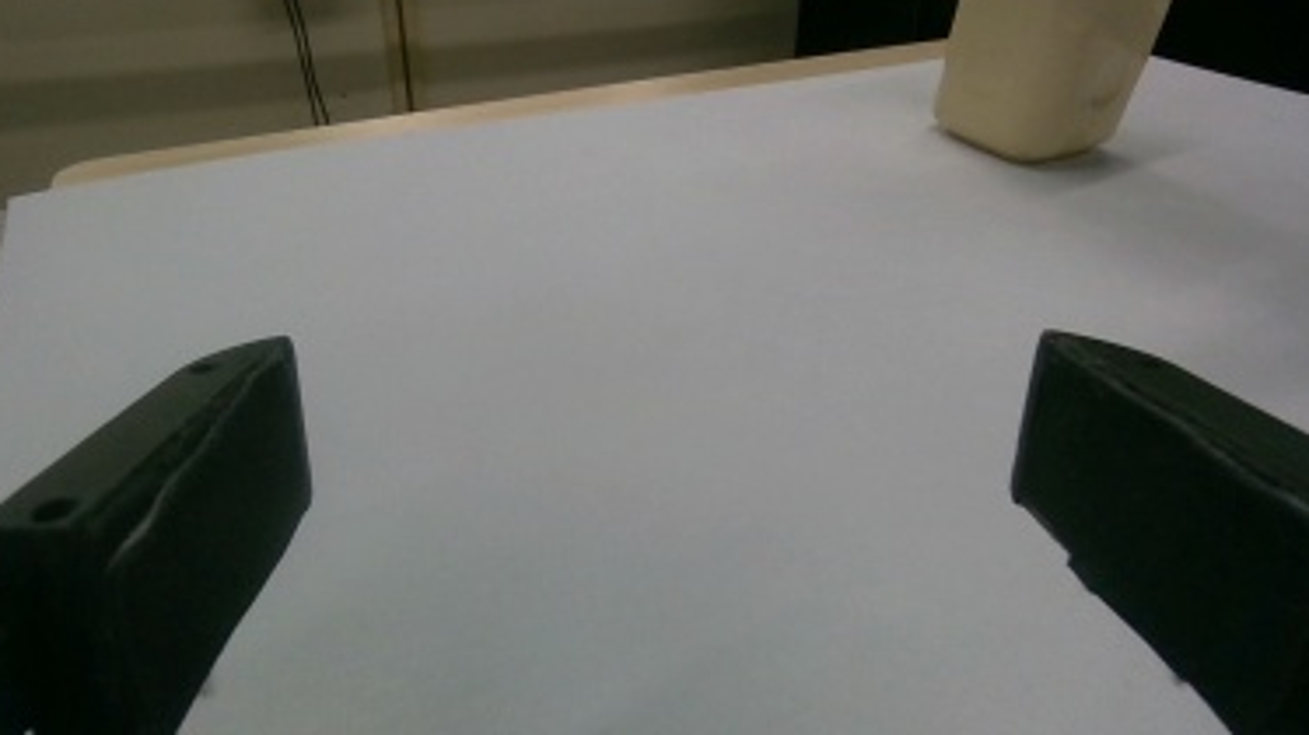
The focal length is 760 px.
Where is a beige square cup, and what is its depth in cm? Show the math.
Pixel: (1062, 12)
Endpoints: (956, 13), (1141, 65)
Size in the image = sqrt((1141 - 956)^2 + (65 - 13)^2) = 192 px
True size ≈ 9.8 cm
Distance from the camera = focal length * true size / size in the image = 760 * 9.8 / 192 = 38.8 cm
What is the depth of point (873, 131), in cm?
46.1
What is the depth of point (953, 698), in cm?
17.4
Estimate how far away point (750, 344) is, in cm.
28.4
